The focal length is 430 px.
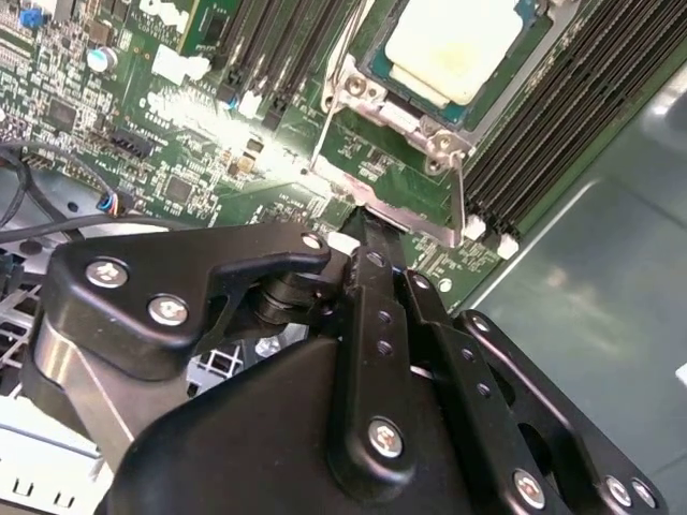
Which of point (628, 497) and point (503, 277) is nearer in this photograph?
point (628, 497)

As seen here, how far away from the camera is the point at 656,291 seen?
0.145 meters

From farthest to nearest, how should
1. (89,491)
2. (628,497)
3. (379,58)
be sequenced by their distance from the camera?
(89,491) → (379,58) → (628,497)

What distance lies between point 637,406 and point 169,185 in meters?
0.209

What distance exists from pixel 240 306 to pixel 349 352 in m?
0.040

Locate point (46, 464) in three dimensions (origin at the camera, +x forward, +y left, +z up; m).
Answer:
(0.190, 0.133, -0.094)

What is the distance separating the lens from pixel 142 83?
183mm

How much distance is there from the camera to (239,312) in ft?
0.347

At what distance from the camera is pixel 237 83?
0.557 ft

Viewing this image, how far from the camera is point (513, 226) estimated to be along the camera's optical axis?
208 millimetres

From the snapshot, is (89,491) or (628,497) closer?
(628,497)

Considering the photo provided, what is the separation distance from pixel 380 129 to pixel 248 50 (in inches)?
2.53

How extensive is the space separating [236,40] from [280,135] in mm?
43

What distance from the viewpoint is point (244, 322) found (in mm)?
104

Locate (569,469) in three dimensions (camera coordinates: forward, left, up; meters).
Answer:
(0.086, -0.046, -0.044)

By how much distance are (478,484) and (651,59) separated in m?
0.191

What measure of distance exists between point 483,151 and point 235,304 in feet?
0.478

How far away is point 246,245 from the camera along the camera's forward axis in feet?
0.319

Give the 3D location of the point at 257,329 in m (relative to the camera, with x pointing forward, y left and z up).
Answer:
(0.104, 0.021, -0.018)

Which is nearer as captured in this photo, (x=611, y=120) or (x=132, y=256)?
(x=132, y=256)

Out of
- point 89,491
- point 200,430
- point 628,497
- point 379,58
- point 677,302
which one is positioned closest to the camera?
point 200,430

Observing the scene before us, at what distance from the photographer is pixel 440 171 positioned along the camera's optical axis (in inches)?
7.90

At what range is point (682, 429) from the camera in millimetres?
120
